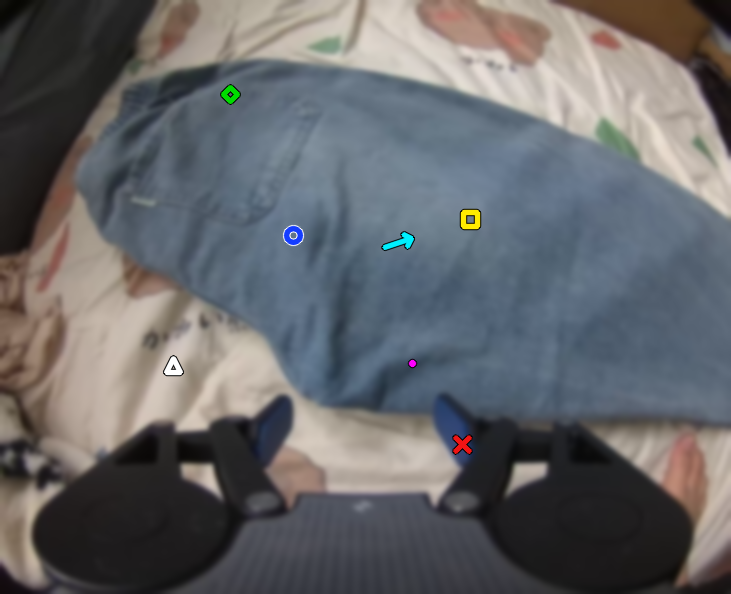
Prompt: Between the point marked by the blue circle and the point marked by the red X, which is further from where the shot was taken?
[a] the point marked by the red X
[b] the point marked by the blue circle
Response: b

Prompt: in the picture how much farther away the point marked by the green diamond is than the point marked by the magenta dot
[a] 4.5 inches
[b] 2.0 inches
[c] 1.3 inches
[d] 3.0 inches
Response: b

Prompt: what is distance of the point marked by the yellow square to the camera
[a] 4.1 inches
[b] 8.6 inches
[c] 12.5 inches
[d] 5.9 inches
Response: b

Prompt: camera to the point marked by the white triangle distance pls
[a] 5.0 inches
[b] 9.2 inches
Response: b

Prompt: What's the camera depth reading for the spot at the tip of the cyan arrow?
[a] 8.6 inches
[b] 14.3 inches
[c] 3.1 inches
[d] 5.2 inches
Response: a

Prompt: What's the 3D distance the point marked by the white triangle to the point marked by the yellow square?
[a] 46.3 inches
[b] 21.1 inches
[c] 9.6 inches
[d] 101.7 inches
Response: c

